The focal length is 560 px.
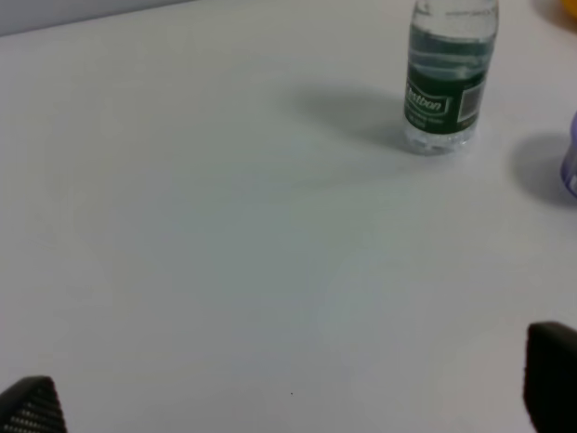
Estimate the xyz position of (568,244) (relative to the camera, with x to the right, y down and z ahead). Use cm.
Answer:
(20.1, 2.0, 41.0)

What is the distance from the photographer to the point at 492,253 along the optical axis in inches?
16.20

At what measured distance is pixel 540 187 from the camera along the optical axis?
1.466 ft

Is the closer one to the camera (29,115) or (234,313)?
(234,313)

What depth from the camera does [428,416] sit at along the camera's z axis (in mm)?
341

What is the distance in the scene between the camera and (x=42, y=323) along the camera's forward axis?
407mm

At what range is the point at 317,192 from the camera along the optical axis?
46.5cm

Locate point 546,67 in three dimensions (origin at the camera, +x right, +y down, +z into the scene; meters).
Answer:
(0.244, -0.141, 0.539)

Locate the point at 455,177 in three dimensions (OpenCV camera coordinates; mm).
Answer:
(136, -32, 462)

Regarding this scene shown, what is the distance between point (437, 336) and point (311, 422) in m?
0.099

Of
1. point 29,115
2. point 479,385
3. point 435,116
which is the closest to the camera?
point 479,385

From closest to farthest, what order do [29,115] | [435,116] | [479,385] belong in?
[479,385] → [435,116] → [29,115]

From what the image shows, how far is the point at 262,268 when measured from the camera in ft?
1.381

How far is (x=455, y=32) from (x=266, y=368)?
0.262 meters

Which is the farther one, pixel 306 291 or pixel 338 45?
pixel 338 45

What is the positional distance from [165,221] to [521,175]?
0.289m

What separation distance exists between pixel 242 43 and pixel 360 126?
0.609 feet

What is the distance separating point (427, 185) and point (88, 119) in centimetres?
32.8

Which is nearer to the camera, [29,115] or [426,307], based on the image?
[426,307]

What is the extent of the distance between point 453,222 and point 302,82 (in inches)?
8.64

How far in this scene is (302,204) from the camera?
1.500 ft

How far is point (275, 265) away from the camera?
0.422 metres

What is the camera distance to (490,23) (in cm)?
39.5
